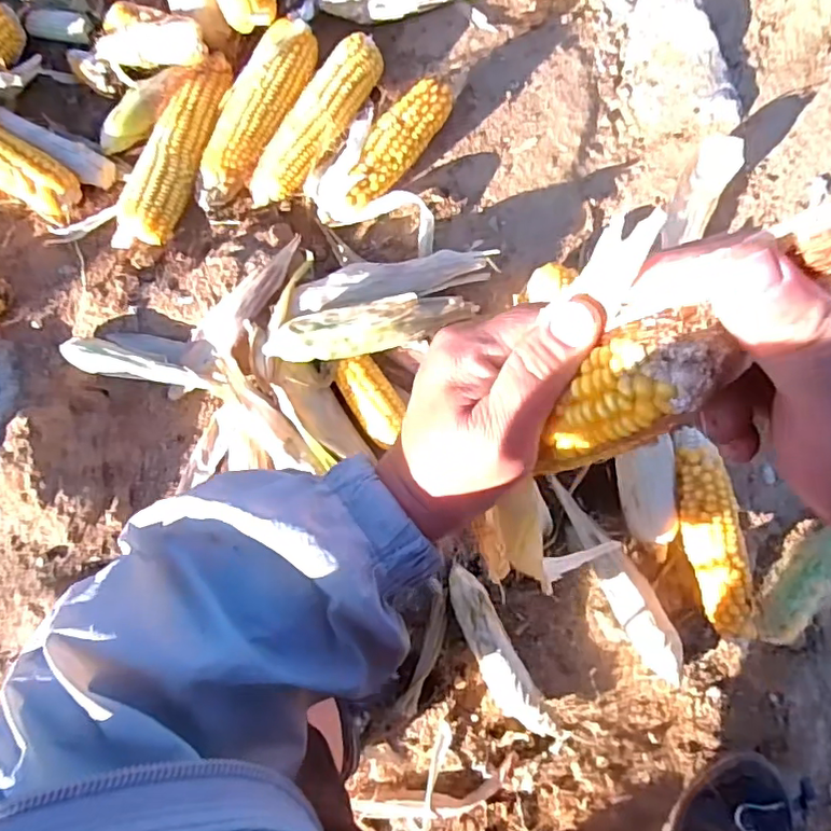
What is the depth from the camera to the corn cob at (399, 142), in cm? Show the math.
Edges: (447, 79), (349, 204)
Physical span parallel to the image plane ≈ 14.7 cm
Span in the image = √((447 − 349)² + (204 − 79)²) = 159 px
Focal length ≈ 620 px
Distance from the camera = focal length × physical span ÷ span in the image = 620 × 14.7 ÷ 159 = 57.3 cm
